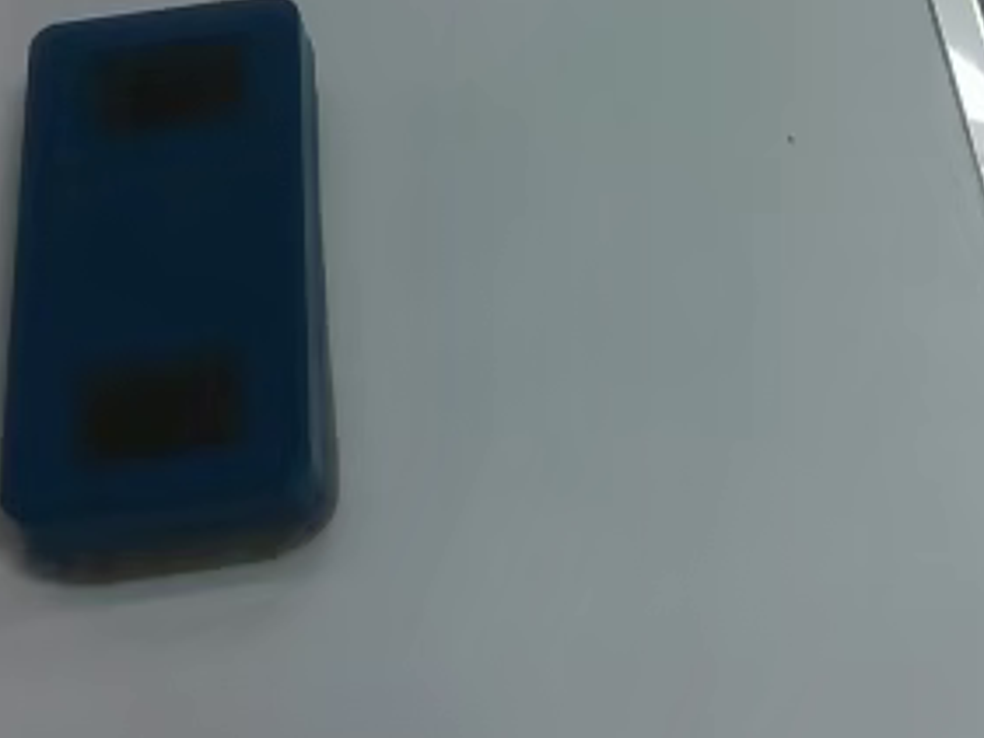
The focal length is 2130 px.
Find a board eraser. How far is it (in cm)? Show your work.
Position in the image: (166, 351)
Edge pixels: (11, 295), (319, 279)
Apparent size = √((319 − 11)² + (295 − 279)²) = 308 px
Real size ≈ 5.6 cm
Distance = focal length × real size ÷ apparent size = 2130 × 5.6 ÷ 308 = 38.7 cm
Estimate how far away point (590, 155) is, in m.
0.434
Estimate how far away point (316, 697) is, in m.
0.366
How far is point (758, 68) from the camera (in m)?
0.446
